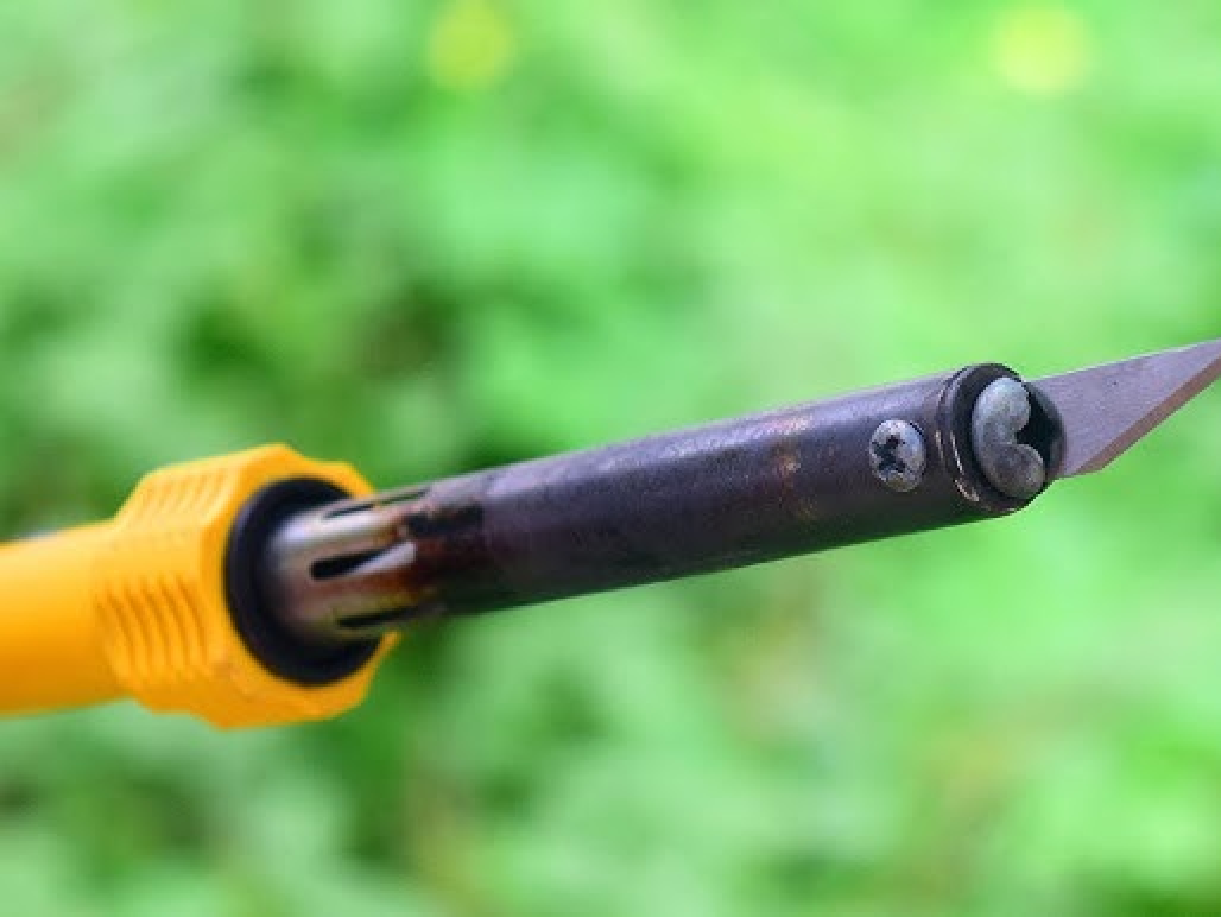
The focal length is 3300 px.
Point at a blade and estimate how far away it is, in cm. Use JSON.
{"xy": [1134, 397], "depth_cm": 26.4}
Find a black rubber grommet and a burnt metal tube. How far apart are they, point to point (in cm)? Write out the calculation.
Black rubber grommet: pixel (257, 590), depth ≈ 30.8 cm
Burnt metal tube: pixel (654, 507), depth ≈ 27.5 cm
Gap in the image plane ≈ 4.0 cm
Depth gap = 30.8 - 27.5 = 3.3 cm
Total distance = √(gap in the image plane² + depth gap²) = √(4.0² + 3.3²) = 5.2 cm
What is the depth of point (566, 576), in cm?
28.6
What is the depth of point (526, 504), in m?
0.286
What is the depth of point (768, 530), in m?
0.269
